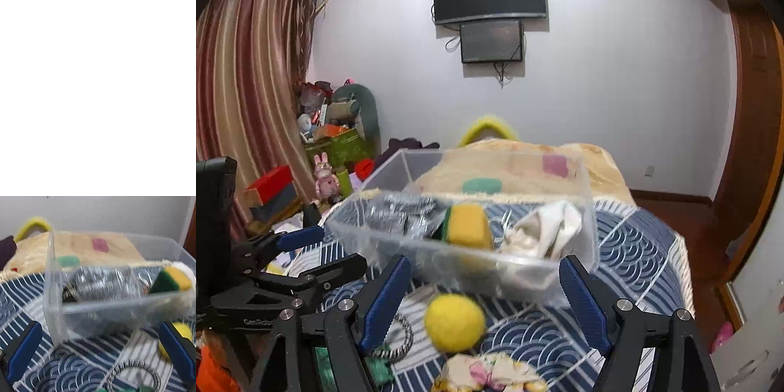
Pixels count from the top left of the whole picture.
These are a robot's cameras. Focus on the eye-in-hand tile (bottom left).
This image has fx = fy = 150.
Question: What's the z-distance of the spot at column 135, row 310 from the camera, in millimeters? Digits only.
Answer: 154

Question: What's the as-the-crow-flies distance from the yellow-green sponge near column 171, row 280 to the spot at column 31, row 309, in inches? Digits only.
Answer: 7.6

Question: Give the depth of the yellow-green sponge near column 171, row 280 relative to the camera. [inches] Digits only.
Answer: 6.2

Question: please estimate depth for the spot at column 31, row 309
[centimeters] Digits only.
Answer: 19.9

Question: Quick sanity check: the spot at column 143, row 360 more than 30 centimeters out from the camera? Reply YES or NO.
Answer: NO.

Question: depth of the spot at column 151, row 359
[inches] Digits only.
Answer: 6.7

